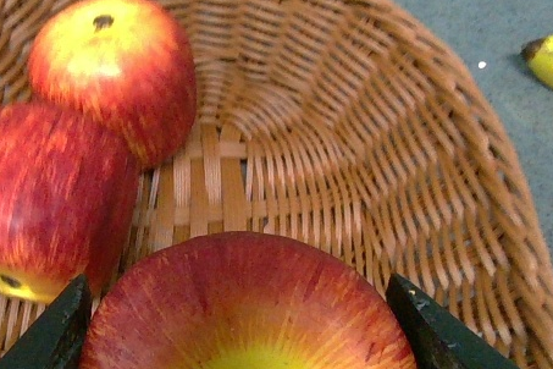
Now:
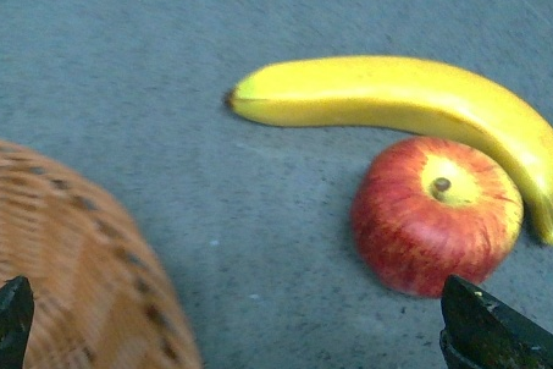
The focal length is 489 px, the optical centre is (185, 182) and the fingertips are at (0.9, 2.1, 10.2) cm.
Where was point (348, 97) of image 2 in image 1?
out of view
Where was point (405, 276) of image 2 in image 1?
out of view
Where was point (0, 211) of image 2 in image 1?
[326, 47]
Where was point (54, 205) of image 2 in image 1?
[402, 56]
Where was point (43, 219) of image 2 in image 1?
[374, 67]
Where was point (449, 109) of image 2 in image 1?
out of view
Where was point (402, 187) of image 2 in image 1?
out of view
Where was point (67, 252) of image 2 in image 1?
[388, 106]
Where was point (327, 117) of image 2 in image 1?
out of view
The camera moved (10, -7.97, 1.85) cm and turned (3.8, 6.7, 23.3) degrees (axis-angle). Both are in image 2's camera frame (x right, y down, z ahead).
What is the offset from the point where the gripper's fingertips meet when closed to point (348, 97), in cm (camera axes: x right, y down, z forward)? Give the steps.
Match in image 1: out of view, so can't triangulate
Estimated depth ≈ 27.6 cm
Right of the camera = (x - centre x) * depth / focal length = (348 - 185) * 27.6 / 489 = 9.2 cm
Down from the camera = (y - centre y) * depth / focal length = (97 - 182) * 27.6 / 489 = -4.8 cm
From the fingertips = (right, down, depth) - fingertips = (9.2, -4.8, 27.6) - (0.9, 2.1, 10.2) = (8.3, -6.9, 17.4) cm
Between the fingers? no
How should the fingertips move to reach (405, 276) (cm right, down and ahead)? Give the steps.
Match in image 1: out of view, so can't triangulate
Estimated depth ≈ 21.2 cm
Right of the camera ≈ 9.7 cm
Down from the camera ≈ 4.1 cm
From the fingertips = (right, down, depth) - fingertips = (9.7, 4.1, 21.2) - (0.9, 2.1, 10.2) = (8.8, 2.0, 11.0) cm
Between the fingers? no
